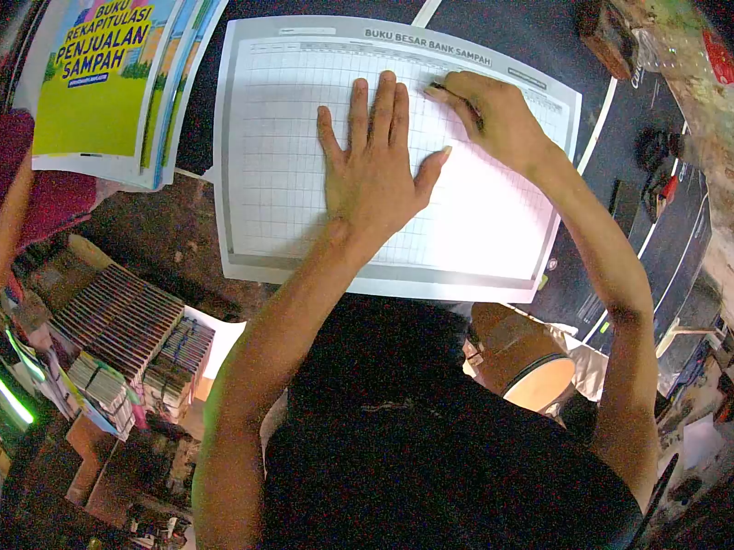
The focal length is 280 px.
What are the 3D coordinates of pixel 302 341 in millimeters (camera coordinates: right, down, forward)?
(-61, 64, 260)

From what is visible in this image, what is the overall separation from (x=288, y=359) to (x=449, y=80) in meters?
0.303

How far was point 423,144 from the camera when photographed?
273 mm

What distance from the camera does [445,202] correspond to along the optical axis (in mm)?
306

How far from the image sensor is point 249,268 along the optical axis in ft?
1.079

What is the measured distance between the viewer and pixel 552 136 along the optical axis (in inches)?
10.53

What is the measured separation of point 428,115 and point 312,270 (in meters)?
0.202

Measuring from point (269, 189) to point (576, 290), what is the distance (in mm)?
490

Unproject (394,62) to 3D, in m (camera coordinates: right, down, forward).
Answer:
(0.030, -0.219, 0.229)

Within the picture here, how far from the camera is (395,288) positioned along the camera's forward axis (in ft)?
1.175

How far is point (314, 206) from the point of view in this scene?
0.963 ft

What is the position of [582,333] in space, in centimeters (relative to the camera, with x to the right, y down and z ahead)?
(43.9, 11.8, 43.8)

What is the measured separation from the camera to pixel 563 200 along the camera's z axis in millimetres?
226

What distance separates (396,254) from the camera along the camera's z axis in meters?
0.328

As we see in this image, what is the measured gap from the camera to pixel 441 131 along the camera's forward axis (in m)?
0.267
